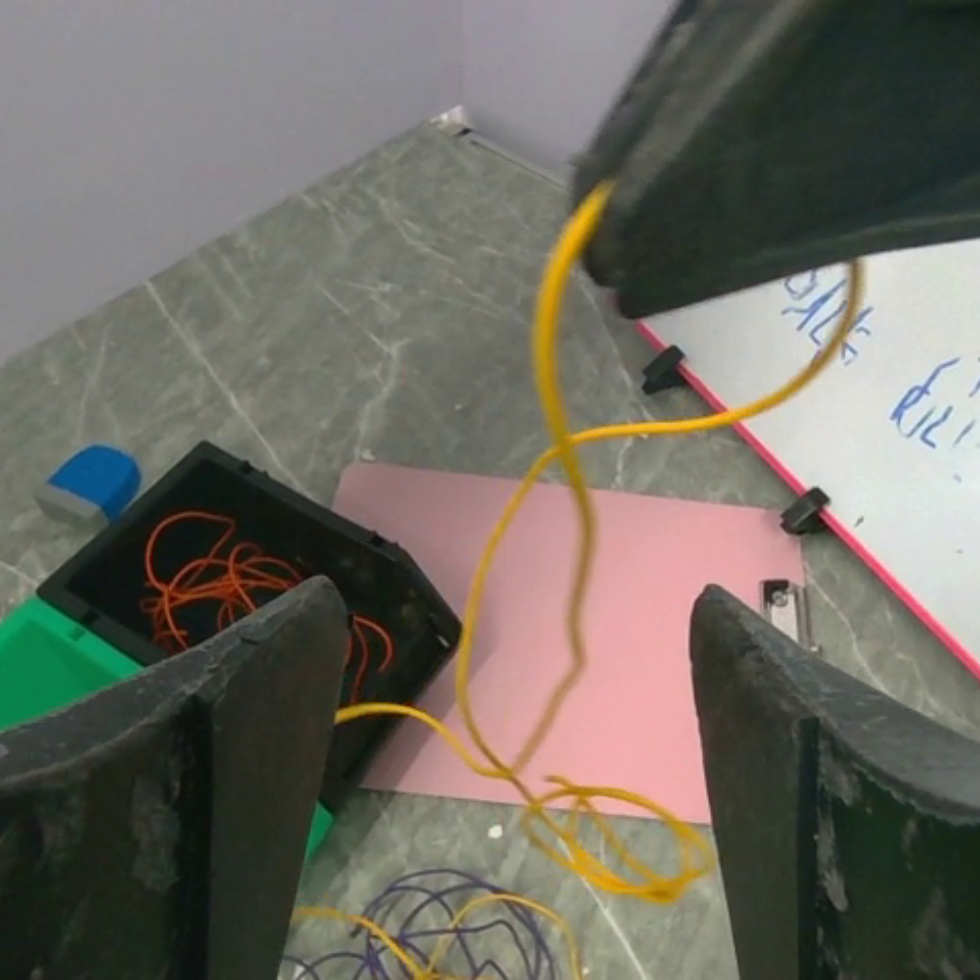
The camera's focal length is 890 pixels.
To be in line with the black bin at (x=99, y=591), the fingertips should slide 22.9 centimetres to the left.
To be in line with the pink sheet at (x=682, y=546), the fingertips should slide 9.0 centimetres to the right.
The fingertips would draw even with the black bin after a forward move of 16.5 centimetres.
Measured from the camera, the pink sheet is 58.0 centimetres away.
